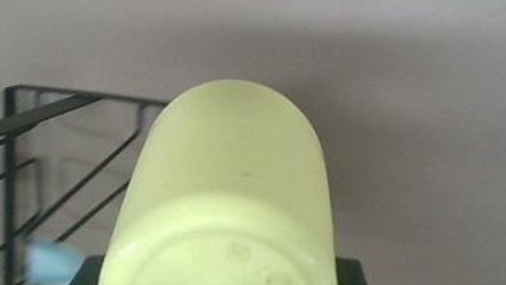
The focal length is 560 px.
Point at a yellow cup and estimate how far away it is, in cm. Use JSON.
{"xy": [220, 282], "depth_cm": 13.2}
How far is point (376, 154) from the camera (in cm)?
36.4
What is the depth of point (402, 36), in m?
0.351
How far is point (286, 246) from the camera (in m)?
0.129
